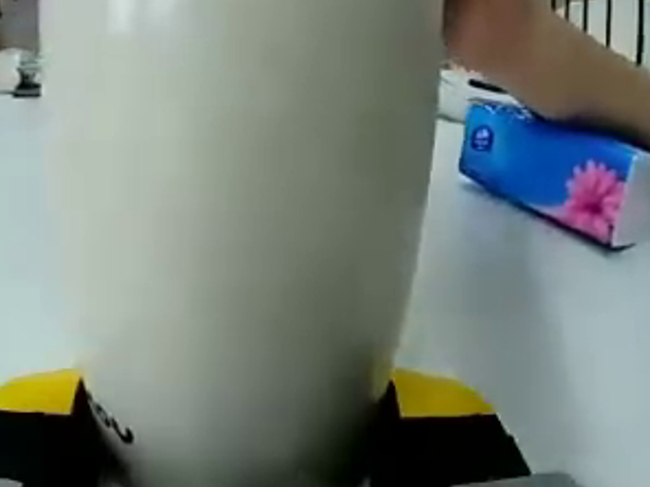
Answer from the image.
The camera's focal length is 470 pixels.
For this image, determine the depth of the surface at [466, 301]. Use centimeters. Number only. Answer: 17.8
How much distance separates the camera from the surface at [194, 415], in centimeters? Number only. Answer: 6.6
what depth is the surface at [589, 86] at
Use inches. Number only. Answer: 8.1
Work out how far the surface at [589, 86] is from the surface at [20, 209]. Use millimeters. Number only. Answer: 321
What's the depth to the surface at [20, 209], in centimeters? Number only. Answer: 22.6
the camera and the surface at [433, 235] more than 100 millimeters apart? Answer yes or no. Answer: Yes.
